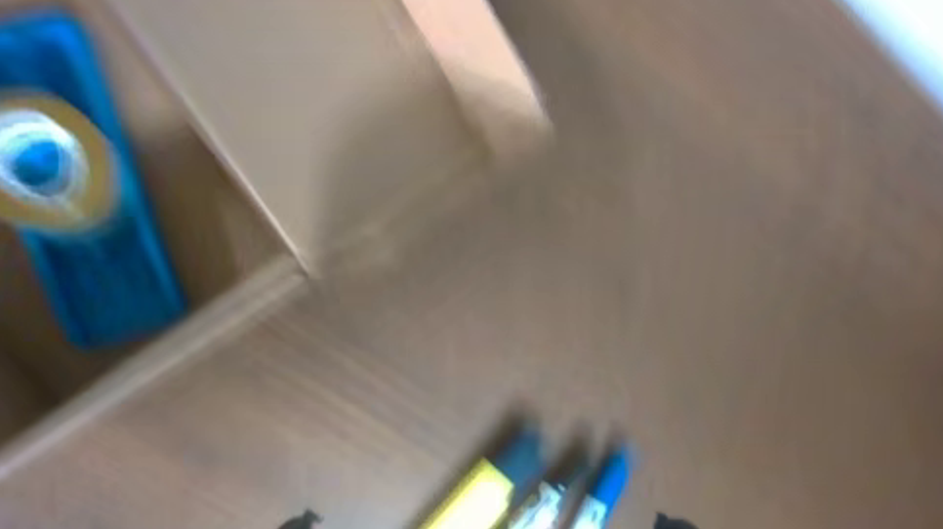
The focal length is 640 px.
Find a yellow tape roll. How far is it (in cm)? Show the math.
Position in the image: (41, 172)
Edges: (41, 96), (41, 229)
Size in pixels = 229 − 96 = 133 px
Physical size ≈ 5.6 cm
Depth = focal length × physical size / size in pixels = 640 × 5.6 / 133 = 26.9 cm
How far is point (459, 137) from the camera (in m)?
0.315
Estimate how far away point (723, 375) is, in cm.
41.9
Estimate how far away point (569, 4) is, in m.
0.372
